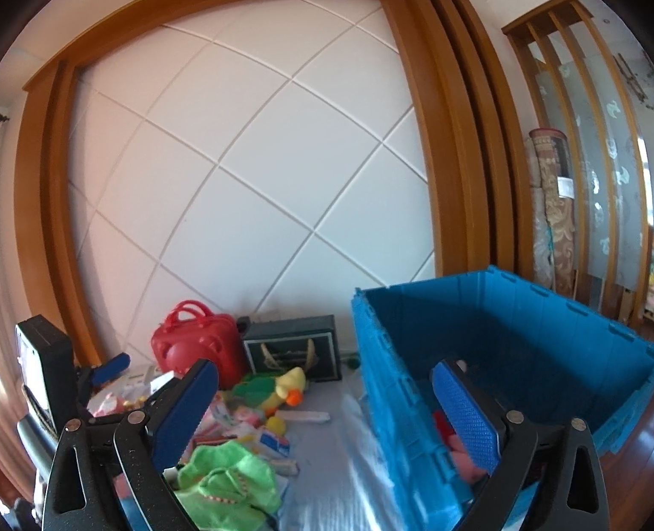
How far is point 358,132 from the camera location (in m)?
0.860

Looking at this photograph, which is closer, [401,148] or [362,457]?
[362,457]

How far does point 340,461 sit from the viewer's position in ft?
1.435

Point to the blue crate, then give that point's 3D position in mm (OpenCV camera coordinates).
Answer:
(522, 346), at (459, 182, 467)

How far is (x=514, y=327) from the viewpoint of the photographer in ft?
1.651

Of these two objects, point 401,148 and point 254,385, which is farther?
point 401,148

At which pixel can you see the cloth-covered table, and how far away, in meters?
(331,495), 0.353 meters

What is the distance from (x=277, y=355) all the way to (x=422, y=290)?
0.445 meters

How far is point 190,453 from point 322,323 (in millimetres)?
507

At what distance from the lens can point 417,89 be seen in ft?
2.446

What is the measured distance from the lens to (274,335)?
28.30 inches

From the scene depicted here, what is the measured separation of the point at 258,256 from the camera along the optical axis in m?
0.894

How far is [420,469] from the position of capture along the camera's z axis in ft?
0.527

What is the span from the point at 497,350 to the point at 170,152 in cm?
123.4

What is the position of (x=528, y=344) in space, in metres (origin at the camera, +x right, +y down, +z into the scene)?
(0.458, 0.170, 0.443)

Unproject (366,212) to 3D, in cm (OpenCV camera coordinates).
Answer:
(14.0, -18.8, 91.7)

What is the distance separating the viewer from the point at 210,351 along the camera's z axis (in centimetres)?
67.9

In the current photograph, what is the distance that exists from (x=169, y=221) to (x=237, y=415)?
2.284 ft
